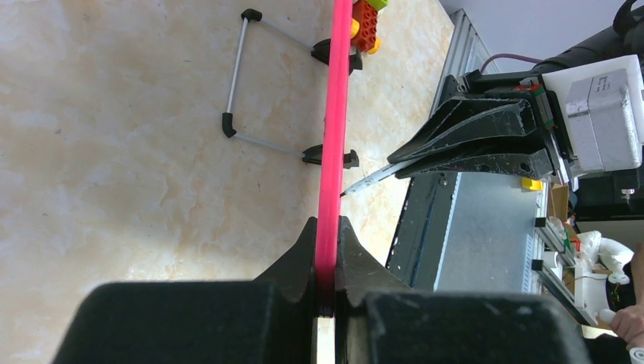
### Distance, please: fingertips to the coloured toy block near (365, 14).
42.6 centimeters.

